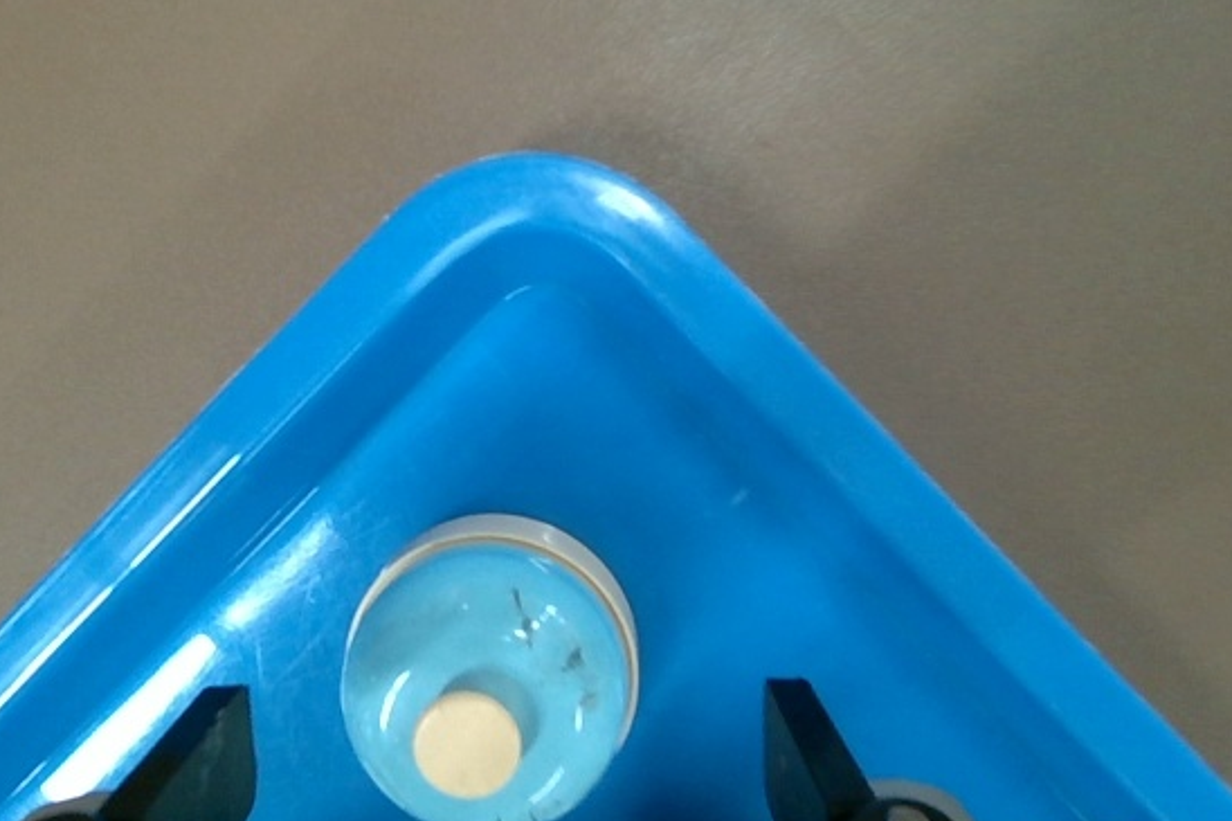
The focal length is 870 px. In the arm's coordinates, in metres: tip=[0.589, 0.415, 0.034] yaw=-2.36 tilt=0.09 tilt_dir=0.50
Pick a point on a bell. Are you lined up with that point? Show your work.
Bell: pixel (488, 678)
Going straight down, the gripper lands at: (507, 698)
Error right in the picture ≈ -0.003 m
Error up in the picture ≈ 0.006 m
Picture right, in the arm's axes = (cos(yaw), sin(yaw)) = (cos(-2.36), sin(-2.36)) = (-0.710, -0.704)
Picture up, in the arm's axes = (-sin(yaw), cos(yaw)) = (0.704, -0.710)
Move = error right * picture right + error up * picture up = -0.003 * (-0.710, -0.704) + 0.006 * (0.704, -0.710) = (0.006, -0.002) m
Target = tip + move = (0.589, 0.415) + (0.006, -0.002) = (0.595, 0.413) m
Distance to move = sqrt(0.006^2 + (-0.002)^2) = 0.006 m
Lined up (within 0.02 m)? 0.006 < 0.02, so yes
